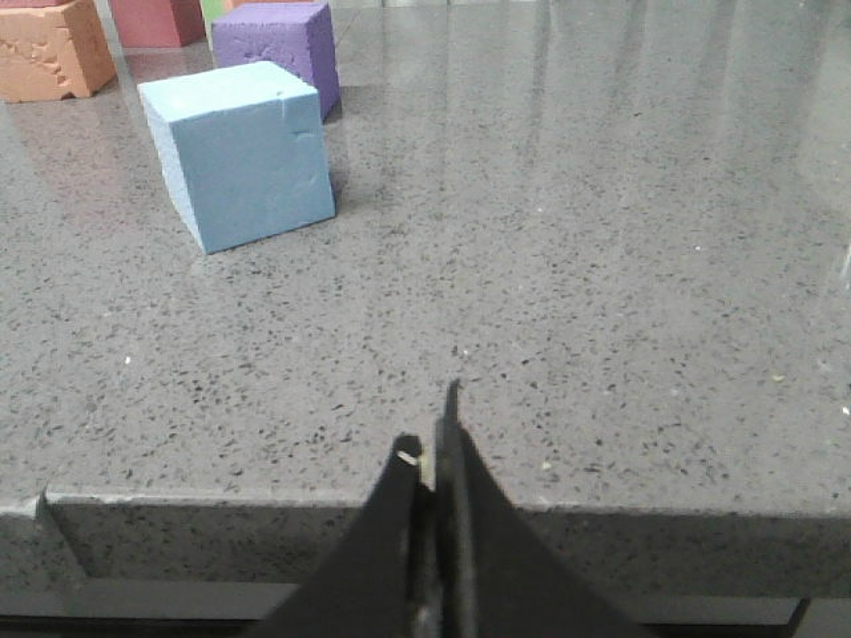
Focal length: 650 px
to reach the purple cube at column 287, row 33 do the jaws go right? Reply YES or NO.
NO
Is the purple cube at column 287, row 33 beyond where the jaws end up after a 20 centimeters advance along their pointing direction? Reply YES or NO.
YES
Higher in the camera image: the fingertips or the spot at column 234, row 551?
the fingertips
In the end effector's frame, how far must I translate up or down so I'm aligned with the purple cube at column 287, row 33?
up: 8.3 centimeters
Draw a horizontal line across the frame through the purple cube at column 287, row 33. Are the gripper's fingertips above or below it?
below
